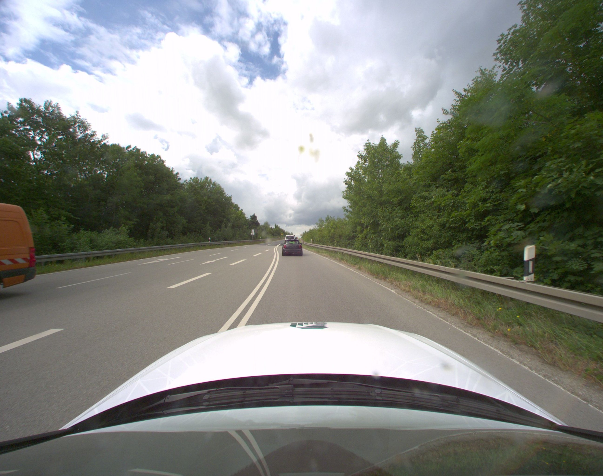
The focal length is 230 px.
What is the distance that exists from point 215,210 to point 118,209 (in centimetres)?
1966

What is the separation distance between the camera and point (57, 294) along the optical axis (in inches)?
263

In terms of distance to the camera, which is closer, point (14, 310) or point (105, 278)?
point (14, 310)

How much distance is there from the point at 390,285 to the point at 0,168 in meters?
22.4

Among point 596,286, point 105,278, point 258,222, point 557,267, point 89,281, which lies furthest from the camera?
point 258,222

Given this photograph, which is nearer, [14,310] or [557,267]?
[557,267]

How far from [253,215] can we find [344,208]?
133 ft

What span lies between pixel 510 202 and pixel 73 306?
1023cm

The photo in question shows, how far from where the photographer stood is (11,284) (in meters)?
6.20

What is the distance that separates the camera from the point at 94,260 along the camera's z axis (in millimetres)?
12914

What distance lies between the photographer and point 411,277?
7446 mm

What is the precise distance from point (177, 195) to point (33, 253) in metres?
23.2

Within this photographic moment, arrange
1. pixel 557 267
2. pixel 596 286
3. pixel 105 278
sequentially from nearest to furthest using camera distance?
1. pixel 596 286
2. pixel 557 267
3. pixel 105 278

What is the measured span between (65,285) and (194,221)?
93.6 ft

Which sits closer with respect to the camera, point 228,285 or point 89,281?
point 228,285

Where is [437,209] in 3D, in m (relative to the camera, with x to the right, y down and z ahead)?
(5.43, -1.09, 9.26)

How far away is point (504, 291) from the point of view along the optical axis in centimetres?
387

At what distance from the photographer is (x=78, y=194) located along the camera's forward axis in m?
19.2

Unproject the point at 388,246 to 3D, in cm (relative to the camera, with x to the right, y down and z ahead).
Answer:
(436, 53, 1184)

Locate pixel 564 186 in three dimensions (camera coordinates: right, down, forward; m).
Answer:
(4.73, -0.90, 4.13)

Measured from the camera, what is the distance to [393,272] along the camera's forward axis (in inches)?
338

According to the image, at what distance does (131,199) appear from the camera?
2437 centimetres

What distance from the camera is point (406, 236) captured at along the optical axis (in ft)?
34.5
